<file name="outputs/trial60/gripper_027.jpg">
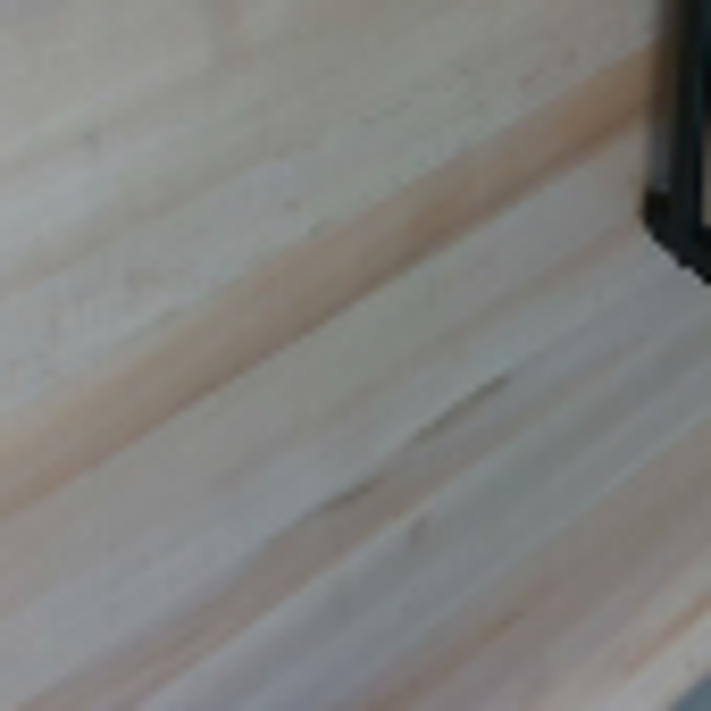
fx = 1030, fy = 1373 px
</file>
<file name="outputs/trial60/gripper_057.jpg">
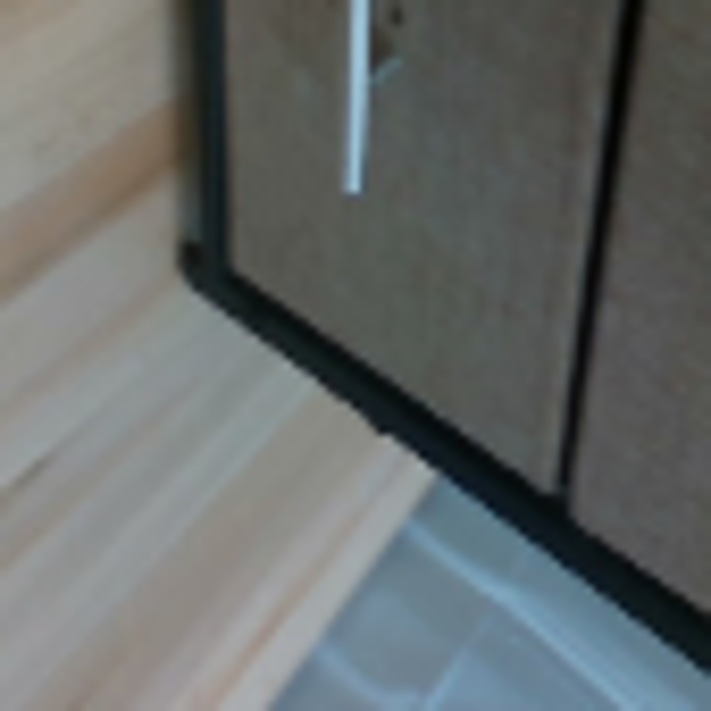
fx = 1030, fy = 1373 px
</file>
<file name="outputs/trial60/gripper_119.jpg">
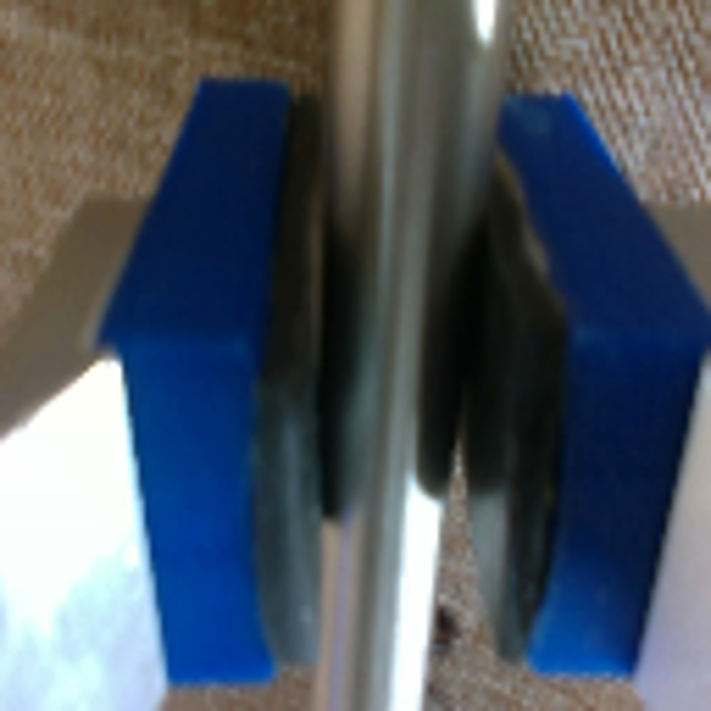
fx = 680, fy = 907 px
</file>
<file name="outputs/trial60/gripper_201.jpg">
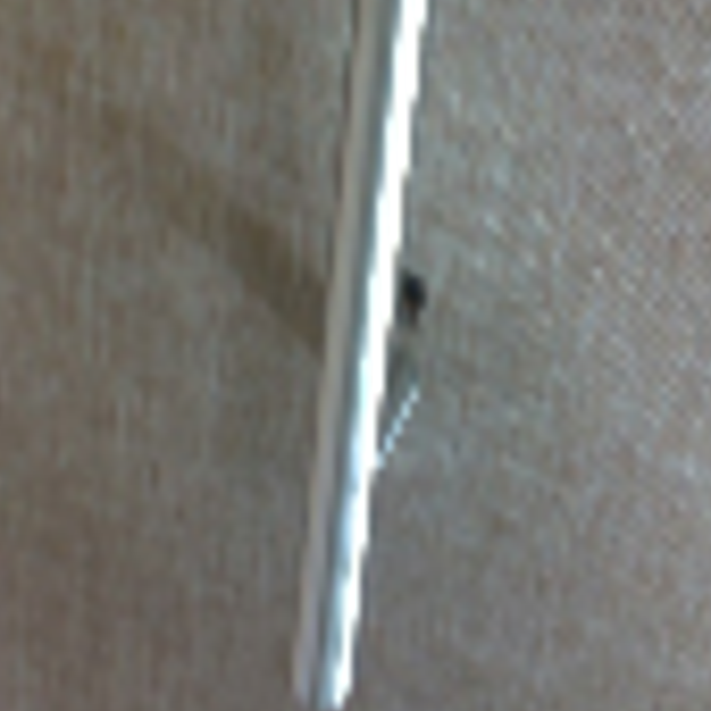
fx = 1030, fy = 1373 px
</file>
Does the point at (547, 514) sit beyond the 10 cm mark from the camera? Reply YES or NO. YES
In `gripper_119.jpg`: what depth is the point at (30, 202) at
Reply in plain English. Looks like 26.4 cm.
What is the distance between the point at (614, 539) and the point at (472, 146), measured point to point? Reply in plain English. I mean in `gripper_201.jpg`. Roughly 6.3 cm in a straight line.
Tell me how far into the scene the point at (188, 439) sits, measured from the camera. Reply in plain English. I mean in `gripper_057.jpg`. 62.3 cm from the camera.
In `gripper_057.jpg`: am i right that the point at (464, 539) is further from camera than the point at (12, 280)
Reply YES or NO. YES
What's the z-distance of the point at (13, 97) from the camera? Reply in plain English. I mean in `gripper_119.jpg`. Close to 24.8 cm.
